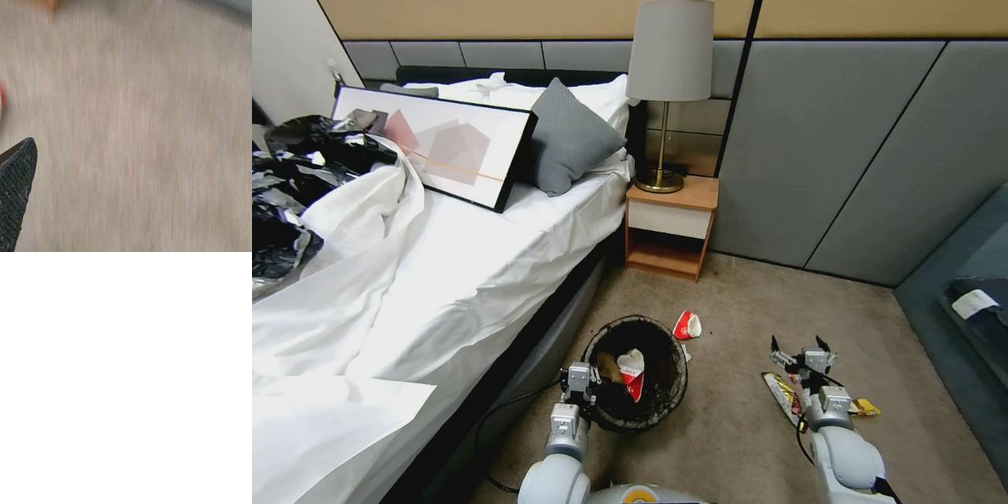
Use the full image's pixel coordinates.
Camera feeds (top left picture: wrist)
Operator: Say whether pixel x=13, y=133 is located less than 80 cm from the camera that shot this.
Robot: yes
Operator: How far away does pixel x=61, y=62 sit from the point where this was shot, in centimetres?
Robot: 53.2
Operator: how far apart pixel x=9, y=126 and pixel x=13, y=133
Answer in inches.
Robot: 0.4
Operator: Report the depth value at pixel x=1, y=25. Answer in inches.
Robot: 22.3
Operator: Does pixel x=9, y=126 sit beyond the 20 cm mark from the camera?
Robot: yes
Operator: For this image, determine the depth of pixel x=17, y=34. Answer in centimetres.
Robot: 56.1
